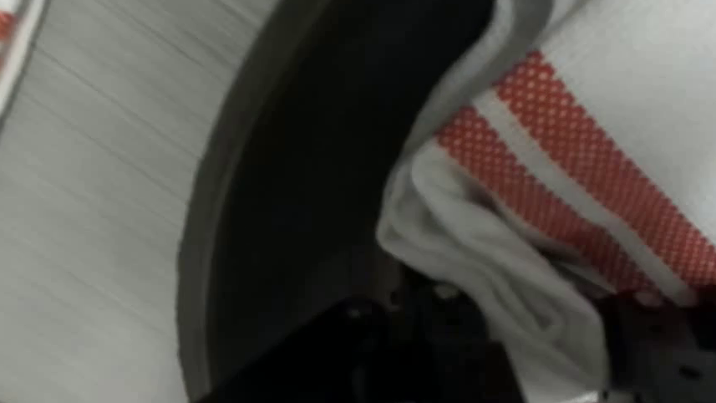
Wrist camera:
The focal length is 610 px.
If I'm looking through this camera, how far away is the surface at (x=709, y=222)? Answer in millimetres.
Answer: 131 millimetres.
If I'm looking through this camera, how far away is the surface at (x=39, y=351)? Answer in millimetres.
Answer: 245 millimetres.
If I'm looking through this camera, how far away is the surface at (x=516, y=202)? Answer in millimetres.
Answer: 135 millimetres.
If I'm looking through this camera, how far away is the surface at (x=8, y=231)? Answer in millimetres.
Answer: 212 millimetres.
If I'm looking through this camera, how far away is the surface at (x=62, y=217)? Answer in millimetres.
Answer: 202 millimetres.
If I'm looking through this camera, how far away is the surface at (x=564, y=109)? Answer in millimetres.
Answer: 124 millimetres.
